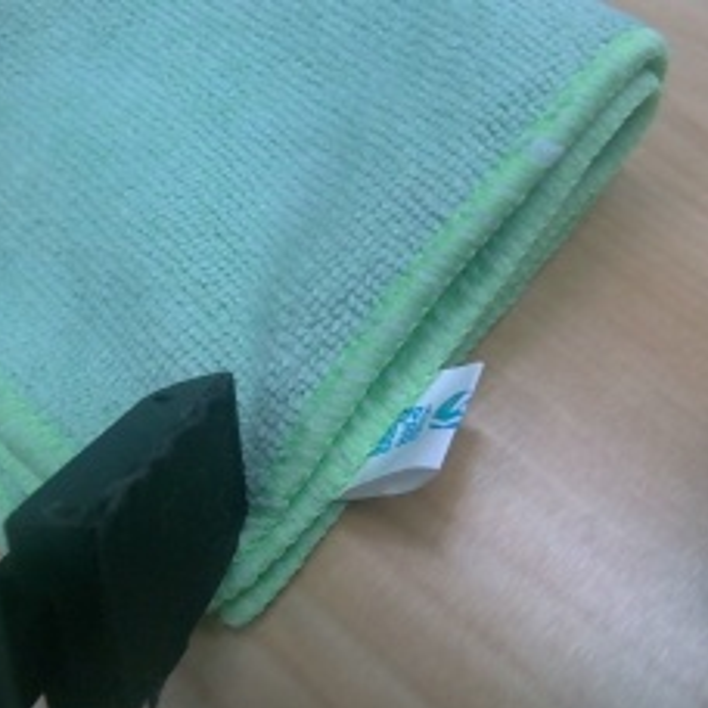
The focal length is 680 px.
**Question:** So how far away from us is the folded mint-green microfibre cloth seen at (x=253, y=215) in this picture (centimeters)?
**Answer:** Looks like 10.0 centimeters.

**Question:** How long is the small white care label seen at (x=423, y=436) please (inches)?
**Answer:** Maybe 0.9 inches.

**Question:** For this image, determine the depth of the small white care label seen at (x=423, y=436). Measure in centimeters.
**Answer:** Close to 8.8 centimeters.

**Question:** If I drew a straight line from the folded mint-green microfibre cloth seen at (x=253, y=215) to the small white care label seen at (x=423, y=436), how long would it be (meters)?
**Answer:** It comes to 0.042 meters.

